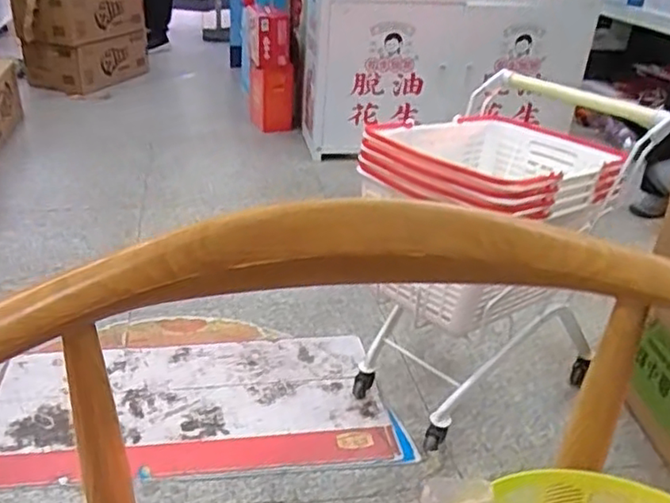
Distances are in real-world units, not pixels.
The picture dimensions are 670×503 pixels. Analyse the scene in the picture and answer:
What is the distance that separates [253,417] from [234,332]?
0.28 meters

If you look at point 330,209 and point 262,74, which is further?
point 262,74

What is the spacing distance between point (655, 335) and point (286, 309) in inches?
31.31

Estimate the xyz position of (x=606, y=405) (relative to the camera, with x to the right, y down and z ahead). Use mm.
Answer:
(202, 116, 488)

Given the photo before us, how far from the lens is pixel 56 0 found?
2503 millimetres

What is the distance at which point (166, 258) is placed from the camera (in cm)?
40.6

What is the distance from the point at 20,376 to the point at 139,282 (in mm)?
1058

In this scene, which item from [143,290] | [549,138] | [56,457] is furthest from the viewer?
[549,138]

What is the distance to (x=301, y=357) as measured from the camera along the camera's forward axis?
55.70 inches

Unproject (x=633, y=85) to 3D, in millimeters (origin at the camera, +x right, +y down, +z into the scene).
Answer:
(1168, -653, 2565)

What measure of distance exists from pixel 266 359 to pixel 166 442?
0.30 metres

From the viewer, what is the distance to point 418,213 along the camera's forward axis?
0.44m

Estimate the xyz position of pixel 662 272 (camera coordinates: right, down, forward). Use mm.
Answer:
(212, 14, 426)

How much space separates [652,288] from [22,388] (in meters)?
1.21

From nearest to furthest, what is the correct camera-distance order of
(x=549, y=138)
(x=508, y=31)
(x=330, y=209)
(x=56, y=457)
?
(x=330, y=209), (x=56, y=457), (x=549, y=138), (x=508, y=31)

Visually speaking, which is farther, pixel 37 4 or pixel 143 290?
pixel 37 4

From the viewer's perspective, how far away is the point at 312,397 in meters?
1.32

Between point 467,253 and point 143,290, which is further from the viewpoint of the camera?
point 467,253

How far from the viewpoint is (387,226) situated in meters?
0.45

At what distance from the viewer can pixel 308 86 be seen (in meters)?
2.39

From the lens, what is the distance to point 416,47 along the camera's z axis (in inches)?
83.54

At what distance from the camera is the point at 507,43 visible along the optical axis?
6.964 feet

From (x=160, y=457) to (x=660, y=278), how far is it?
971mm
